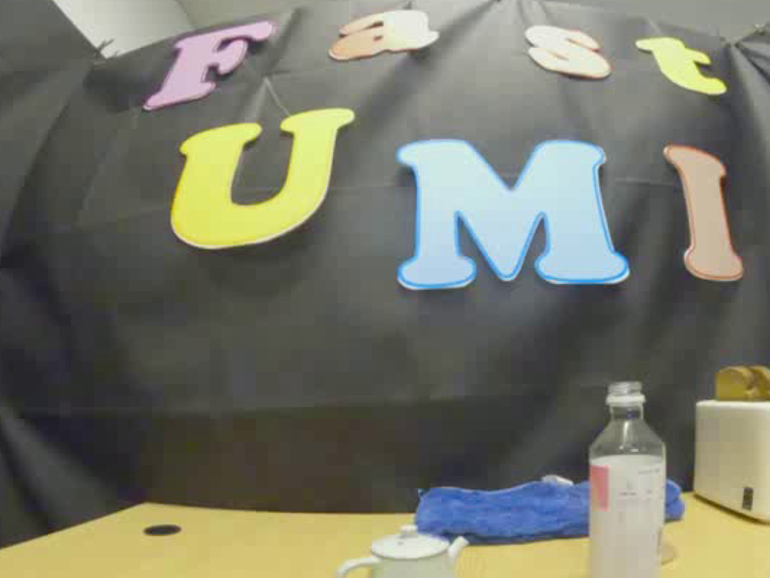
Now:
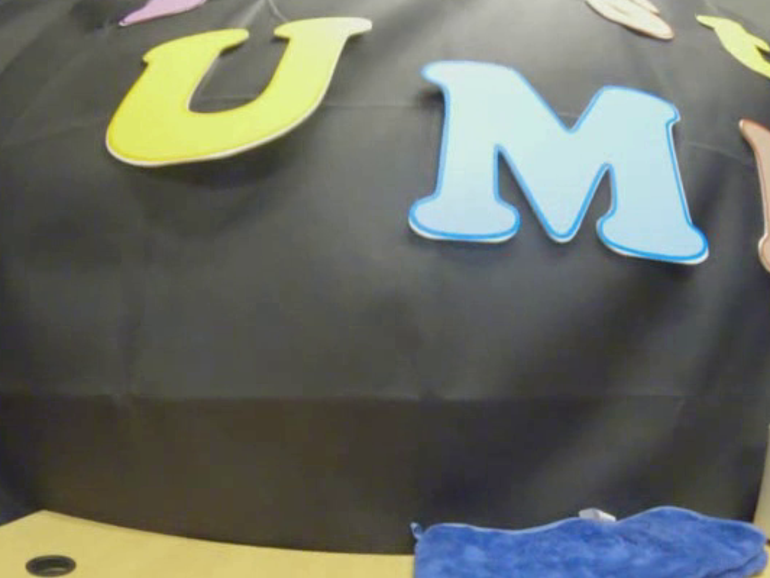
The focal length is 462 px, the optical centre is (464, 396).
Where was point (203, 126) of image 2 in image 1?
[245, 216]
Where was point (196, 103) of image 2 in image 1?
[235, 195]
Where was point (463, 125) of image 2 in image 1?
[431, 198]
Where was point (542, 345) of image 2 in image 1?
[501, 356]
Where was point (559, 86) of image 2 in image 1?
[504, 149]
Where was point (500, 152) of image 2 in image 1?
[459, 217]
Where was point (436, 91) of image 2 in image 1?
[409, 171]
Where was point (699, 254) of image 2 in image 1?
[621, 274]
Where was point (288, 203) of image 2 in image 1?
[312, 269]
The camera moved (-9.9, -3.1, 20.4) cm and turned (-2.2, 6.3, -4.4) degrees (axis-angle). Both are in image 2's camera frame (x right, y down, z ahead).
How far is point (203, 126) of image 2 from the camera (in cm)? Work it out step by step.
Match in image 1: (245, 216)
Lens distortion: too large to triangulate
Estimated depth: about 38.6 cm
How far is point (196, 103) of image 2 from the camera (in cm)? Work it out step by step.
Match in image 1: (235, 195)
Lens distortion: too large to triangulate
Estimated depth: about 39.1 cm
